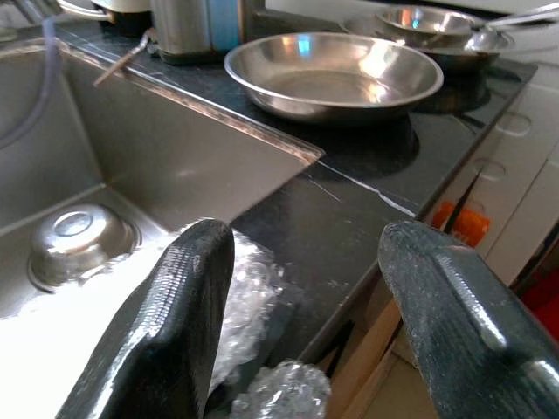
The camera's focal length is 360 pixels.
Question: what depth is the spot at (191, 140) at
A: 1214 mm B: 658 mm C: 357 mm
Answer: C

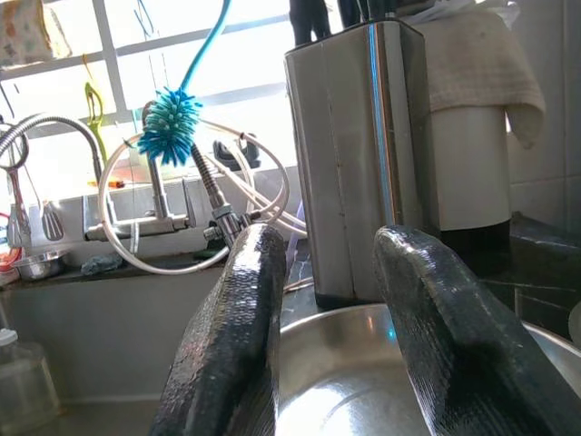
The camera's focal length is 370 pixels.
Question: what depth is the spot at (104, 33) at
A: 999 mm B: 614 mm
Answer: B

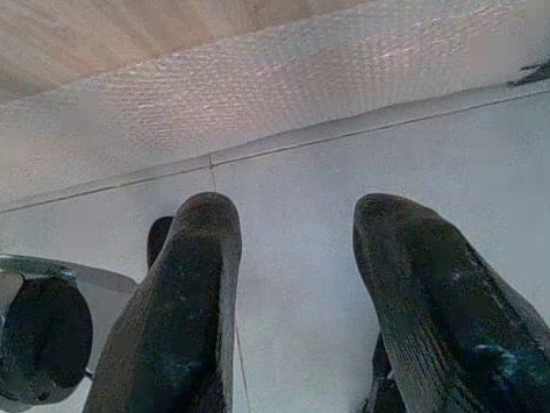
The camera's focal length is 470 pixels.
Question: what depth is the spot at (544, 180) at
A: 601 mm B: 1197 mm
Answer: A

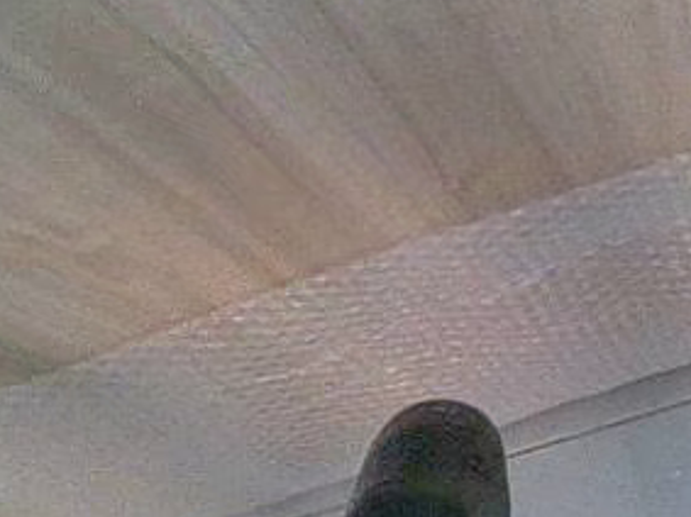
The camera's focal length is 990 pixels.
Question: what depth is the spot at (416, 91) at
A: 741 mm B: 154 mm C: 338 mm D: 1623 mm
Answer: C

